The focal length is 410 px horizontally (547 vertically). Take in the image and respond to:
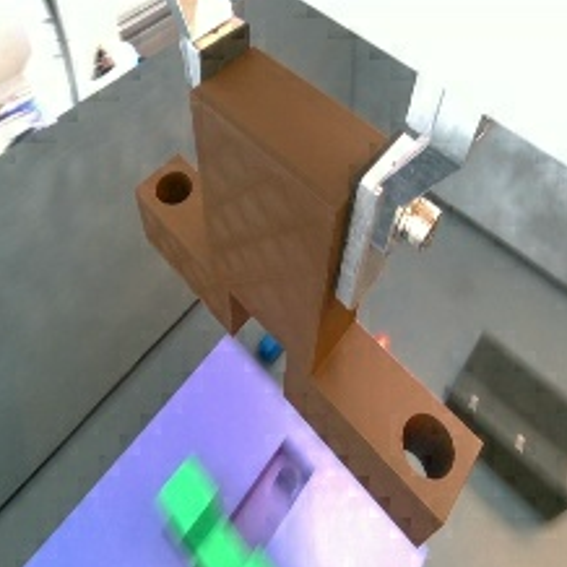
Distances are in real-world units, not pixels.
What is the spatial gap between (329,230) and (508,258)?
523 mm

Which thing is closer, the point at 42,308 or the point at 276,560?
the point at 276,560

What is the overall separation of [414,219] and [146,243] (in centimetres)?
38.9

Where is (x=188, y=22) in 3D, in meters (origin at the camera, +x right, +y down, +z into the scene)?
(-0.032, -0.067, 0.137)

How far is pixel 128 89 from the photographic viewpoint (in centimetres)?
43.4

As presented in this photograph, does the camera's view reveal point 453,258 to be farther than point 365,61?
No

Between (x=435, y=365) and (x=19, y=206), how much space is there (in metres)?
0.454

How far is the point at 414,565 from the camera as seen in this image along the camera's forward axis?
322 mm

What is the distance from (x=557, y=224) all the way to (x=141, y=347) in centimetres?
52.5

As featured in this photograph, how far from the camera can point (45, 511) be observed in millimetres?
371

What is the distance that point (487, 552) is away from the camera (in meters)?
0.380

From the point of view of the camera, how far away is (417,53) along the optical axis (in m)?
0.074

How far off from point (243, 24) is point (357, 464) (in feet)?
0.467

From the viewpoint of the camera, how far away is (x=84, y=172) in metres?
0.407

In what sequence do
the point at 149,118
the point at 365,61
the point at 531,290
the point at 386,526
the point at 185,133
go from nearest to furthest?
the point at 386,526
the point at 149,118
the point at 185,133
the point at 531,290
the point at 365,61

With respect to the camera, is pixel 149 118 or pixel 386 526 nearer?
pixel 386 526

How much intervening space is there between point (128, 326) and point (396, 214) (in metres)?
0.388

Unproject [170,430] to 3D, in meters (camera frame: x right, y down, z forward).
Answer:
(-0.103, 0.100, 0.362)

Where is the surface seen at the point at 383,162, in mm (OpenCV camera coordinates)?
(27, -25, 114)

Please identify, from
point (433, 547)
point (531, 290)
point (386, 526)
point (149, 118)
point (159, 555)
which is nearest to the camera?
point (159, 555)

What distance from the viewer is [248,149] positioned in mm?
132

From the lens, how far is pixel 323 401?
17.4 centimetres

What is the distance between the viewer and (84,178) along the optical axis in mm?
408
